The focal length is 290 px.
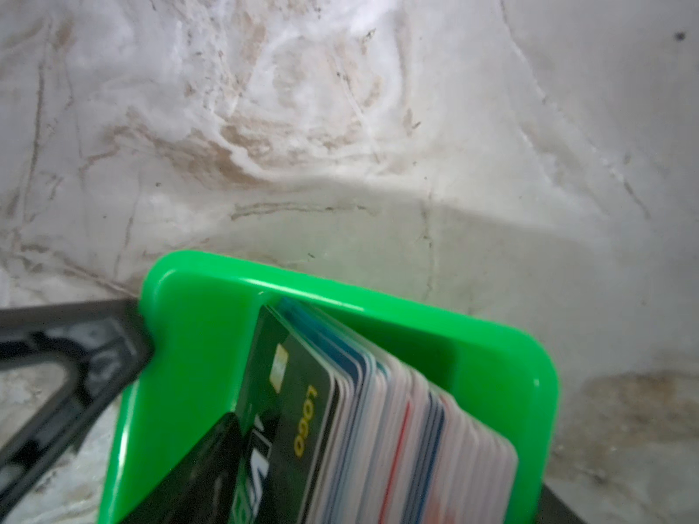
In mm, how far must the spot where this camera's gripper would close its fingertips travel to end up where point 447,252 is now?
63

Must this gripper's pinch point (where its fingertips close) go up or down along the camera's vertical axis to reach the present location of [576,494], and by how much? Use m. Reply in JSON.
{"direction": "down", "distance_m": 0.017}

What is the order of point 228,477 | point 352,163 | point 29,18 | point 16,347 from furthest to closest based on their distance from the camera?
point 29,18 → point 352,163 → point 228,477 → point 16,347

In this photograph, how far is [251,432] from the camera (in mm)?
81

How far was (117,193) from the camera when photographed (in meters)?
0.13

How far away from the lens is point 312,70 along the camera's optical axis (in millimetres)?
114

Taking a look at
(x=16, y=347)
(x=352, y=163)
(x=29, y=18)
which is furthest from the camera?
(x=29, y=18)

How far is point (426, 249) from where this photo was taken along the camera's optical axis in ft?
0.34

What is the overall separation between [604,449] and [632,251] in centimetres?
5.8

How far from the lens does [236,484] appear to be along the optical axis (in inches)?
3.26

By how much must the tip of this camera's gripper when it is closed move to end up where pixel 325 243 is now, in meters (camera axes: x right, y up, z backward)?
(-0.010, 0.057, -0.014)

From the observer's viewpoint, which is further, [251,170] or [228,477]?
[251,170]

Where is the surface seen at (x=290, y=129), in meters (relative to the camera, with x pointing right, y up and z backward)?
(-0.023, 0.048, -0.114)

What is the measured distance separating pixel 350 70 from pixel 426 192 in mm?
53

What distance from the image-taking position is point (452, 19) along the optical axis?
4.12 inches

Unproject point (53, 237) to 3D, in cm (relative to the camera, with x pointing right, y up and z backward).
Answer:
(-13.5, 1.0, -13.4)

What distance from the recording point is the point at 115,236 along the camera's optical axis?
0.13 meters

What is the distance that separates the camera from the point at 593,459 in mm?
90

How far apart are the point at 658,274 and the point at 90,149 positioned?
0.726 feet

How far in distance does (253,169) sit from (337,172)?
1.36 inches

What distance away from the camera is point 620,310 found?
91 millimetres

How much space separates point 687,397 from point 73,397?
161 mm

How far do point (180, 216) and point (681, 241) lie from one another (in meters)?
0.17

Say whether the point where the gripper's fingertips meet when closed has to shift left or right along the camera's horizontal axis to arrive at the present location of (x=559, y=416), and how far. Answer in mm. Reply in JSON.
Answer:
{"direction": "right", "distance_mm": 66}

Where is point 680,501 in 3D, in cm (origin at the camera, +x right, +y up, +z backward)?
(9.7, -6.5, -8.6)

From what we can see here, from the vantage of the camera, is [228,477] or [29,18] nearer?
[228,477]

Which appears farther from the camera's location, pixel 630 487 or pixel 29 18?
pixel 29 18
